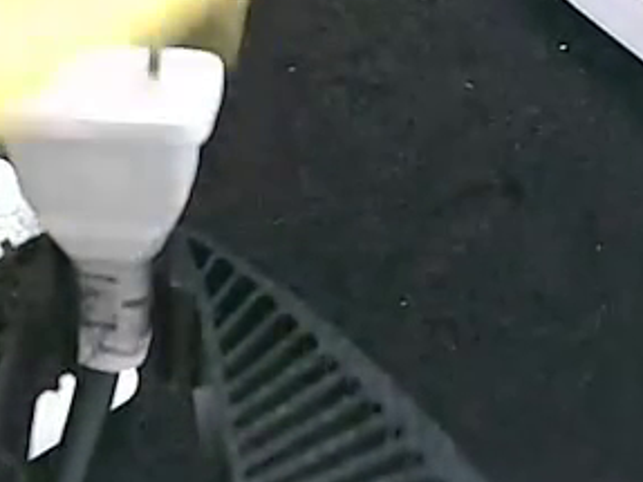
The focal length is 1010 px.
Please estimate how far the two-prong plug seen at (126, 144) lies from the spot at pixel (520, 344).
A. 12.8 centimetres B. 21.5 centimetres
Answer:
A. 12.8 centimetres
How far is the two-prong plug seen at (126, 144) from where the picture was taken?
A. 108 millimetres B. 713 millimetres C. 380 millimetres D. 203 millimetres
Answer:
A. 108 millimetres
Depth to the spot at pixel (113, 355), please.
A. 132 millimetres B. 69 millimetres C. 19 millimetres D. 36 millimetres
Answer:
A. 132 millimetres
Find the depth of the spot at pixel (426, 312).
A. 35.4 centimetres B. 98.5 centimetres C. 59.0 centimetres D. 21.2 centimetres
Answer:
D. 21.2 centimetres
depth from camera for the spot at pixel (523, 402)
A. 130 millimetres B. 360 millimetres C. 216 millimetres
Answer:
C. 216 millimetres
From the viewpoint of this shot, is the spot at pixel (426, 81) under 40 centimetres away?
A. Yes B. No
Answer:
A. Yes
